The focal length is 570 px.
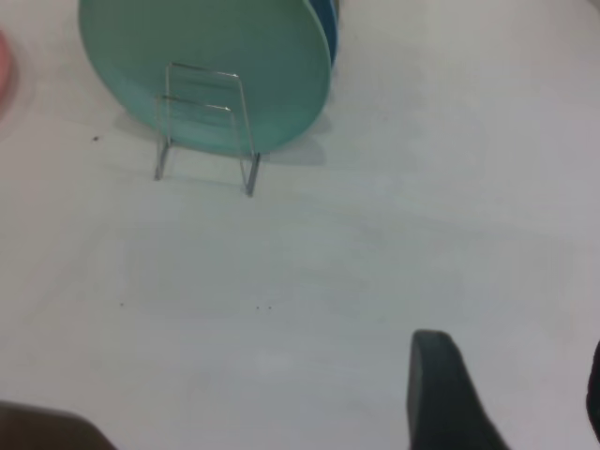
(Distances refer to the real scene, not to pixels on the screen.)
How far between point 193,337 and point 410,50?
15.33 inches

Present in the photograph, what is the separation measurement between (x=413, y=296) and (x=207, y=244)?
0.580 ft

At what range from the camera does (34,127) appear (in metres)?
0.53

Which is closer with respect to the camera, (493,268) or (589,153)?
(493,268)

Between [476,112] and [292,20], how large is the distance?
0.25 m

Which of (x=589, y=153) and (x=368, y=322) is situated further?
(x=589, y=153)

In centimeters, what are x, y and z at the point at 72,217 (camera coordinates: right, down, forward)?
(-18.8, -1.1, 48.4)

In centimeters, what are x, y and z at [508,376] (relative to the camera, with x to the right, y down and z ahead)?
(16.3, 11.2, 44.0)

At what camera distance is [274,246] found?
48.4 cm

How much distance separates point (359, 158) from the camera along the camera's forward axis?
21.23 inches

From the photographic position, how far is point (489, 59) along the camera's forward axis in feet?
2.04

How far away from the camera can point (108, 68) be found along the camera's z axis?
47.4 centimetres

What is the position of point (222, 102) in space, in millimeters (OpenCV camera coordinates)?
(-62, -110, 492)

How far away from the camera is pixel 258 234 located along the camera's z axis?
48.9 centimetres

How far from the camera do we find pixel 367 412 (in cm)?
41.8

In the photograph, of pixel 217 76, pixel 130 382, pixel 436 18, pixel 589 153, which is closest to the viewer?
pixel 130 382

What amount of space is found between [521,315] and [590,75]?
312mm

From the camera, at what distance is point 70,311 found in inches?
17.38

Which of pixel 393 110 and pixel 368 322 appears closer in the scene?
pixel 368 322

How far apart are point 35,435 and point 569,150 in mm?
525

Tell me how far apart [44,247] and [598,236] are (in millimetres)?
476

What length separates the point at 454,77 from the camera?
604mm

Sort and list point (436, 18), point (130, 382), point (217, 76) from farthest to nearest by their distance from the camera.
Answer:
point (436, 18), point (217, 76), point (130, 382)
